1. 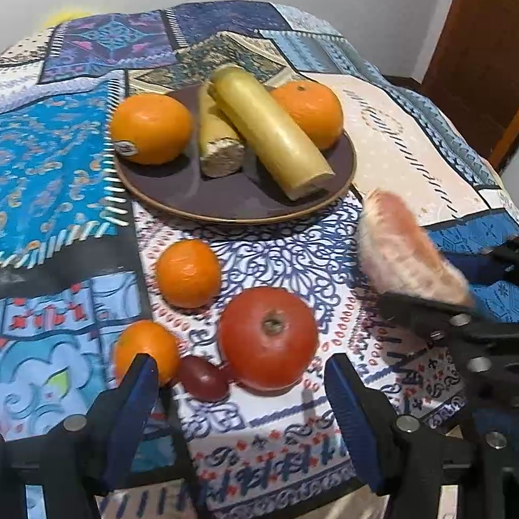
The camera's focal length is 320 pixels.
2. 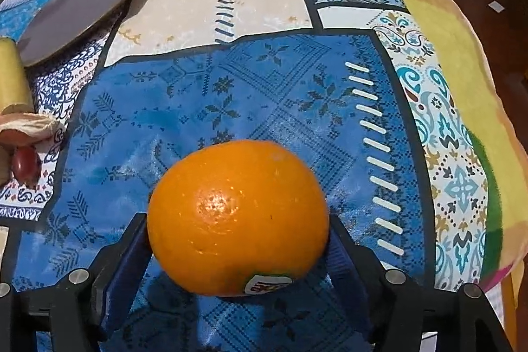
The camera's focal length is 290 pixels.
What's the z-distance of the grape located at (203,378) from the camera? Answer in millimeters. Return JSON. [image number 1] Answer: {"result_mm": 147}
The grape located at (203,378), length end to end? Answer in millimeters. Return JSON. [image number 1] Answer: {"result_mm": 27}
